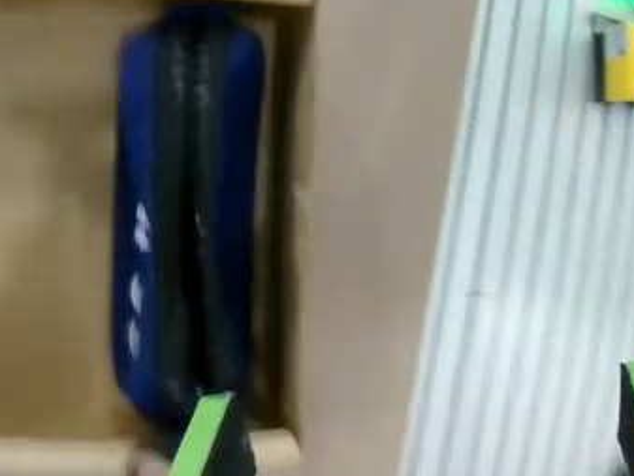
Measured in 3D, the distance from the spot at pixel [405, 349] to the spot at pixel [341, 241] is 3.2 in.
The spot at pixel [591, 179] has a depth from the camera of 24.9 in.
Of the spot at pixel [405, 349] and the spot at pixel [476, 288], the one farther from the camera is the spot at pixel [476, 288].
